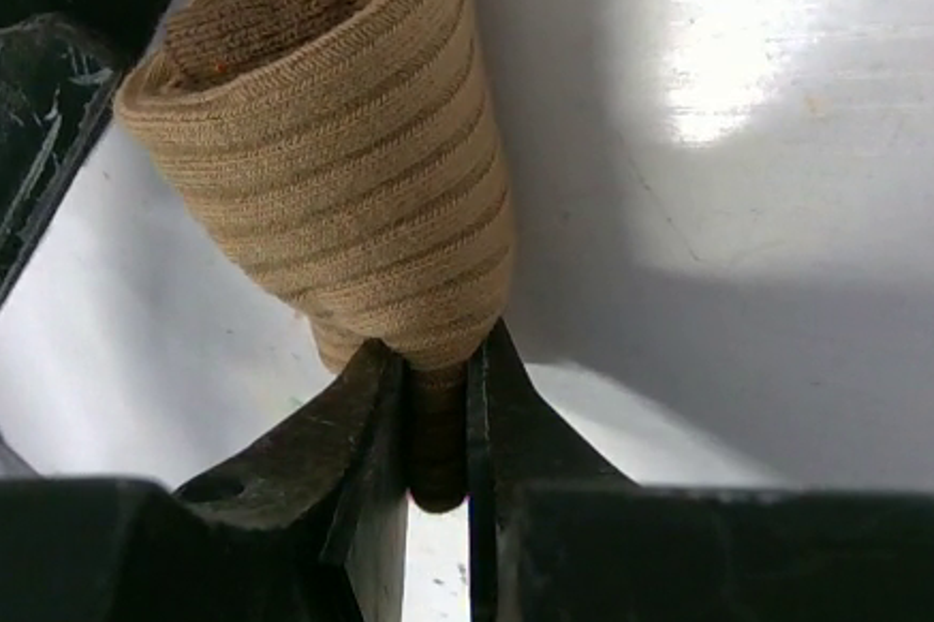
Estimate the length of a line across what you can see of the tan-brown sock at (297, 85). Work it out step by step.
Actual size: about 4.6 cm
Endpoints: (140, 140), (473, 24)
Apparent size = sqrt((473 - 140)^2 + (140 - 24)^2) = 353 px
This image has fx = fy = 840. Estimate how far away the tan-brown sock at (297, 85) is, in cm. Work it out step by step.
Distance = focal length * actual size / apparent size = 840 * 4.6 / 353 = 10.9 cm
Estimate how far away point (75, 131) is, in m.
0.132
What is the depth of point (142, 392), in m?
0.351
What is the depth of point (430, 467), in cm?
11.2
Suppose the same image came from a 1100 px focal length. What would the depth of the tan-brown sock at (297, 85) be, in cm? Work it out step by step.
Distance = focal length * actual size / apparent size = 1100 * 4.6 / 353 = 14.3 cm
